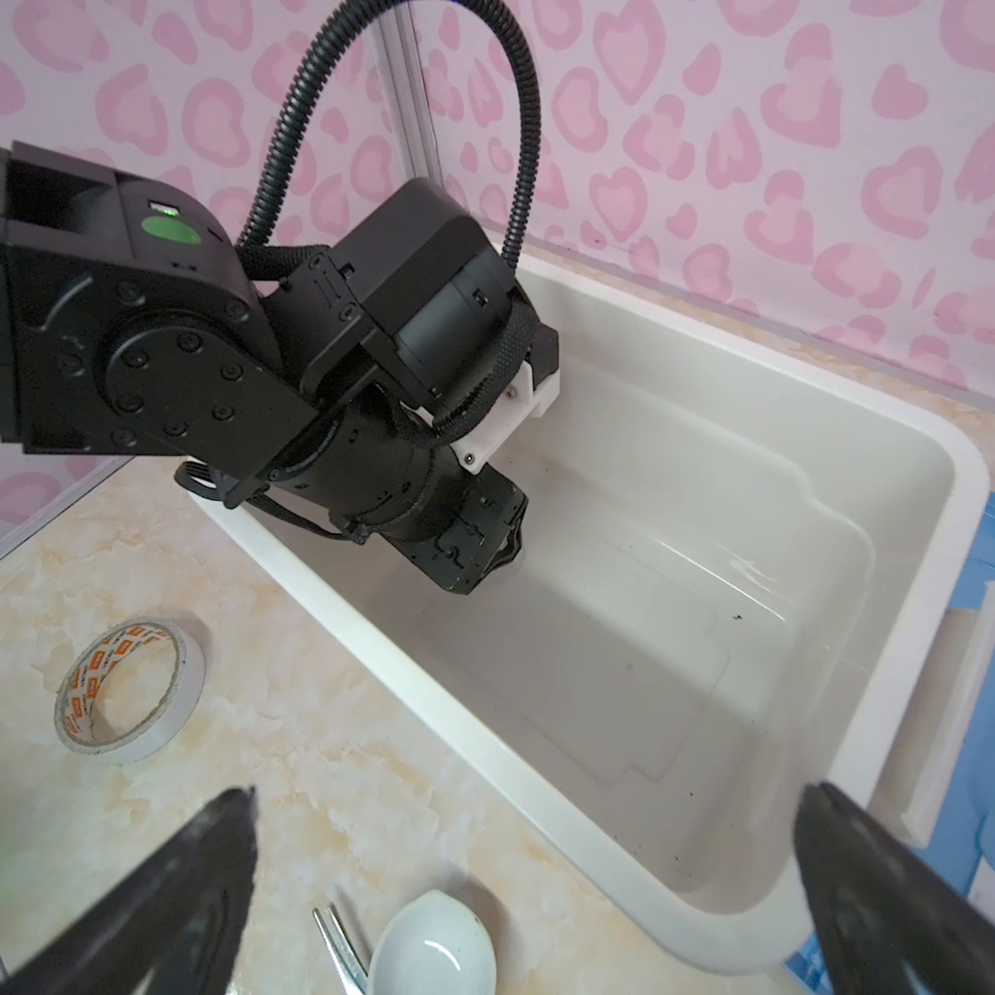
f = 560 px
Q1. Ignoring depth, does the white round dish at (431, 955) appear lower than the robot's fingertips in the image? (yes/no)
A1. Yes.

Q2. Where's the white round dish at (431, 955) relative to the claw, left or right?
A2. Confirmed: left.

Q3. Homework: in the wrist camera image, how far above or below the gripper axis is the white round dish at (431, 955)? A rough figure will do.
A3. 25 centimeters down relative to the gripper axis.

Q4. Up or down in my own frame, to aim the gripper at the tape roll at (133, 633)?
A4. In the gripper frame, pointing straight at the tape roll at (133, 633) requires the gripper to move down.

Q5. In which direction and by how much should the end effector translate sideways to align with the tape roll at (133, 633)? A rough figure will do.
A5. Looks like 29 centimeters to the left.

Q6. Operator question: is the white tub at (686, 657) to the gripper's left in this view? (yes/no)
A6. No.

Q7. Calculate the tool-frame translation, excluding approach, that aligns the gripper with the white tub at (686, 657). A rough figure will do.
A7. Move the gripper 11 centimeters to the right and 17 centimeters down.

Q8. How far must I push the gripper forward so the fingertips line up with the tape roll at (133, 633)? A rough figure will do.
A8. Approximately 27 centimeters.

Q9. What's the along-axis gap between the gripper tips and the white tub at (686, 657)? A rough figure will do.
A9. Estimated 23 centimeters.

